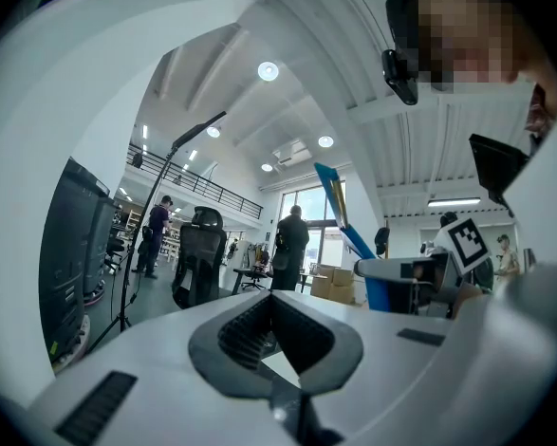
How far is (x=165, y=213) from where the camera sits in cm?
228.4

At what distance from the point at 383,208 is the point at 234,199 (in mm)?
6003

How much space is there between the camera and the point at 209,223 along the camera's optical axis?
1035 millimetres

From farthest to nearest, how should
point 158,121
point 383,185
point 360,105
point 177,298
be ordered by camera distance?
point 158,121 > point 383,185 > point 360,105 > point 177,298

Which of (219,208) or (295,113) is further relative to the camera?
(219,208)

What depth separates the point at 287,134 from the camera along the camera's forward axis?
16.871 feet

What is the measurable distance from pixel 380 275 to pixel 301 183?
6.678 meters

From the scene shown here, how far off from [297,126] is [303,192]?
2957 mm

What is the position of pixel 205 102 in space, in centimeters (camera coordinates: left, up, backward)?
(289.5, 485.5, -430.7)

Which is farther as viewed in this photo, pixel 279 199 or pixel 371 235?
pixel 279 199

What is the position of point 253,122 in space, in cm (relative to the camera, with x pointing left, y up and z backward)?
(95.4, 402.7, -497.8)

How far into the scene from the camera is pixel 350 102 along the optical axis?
127.3cm

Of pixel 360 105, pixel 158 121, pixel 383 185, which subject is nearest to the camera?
pixel 360 105

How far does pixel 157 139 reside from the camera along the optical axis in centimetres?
435.3

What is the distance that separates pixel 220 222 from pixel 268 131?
5547 mm

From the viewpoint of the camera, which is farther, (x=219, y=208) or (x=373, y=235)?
(x=219, y=208)

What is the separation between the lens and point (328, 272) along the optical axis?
4.088m

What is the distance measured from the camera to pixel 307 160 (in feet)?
19.972

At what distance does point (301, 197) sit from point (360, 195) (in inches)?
106.15

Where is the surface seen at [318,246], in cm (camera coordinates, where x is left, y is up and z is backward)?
(-159.2, -93.2, -561.8)

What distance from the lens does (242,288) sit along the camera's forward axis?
3.373 meters

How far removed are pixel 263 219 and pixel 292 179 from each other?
248.9 cm

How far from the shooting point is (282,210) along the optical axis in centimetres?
708.6
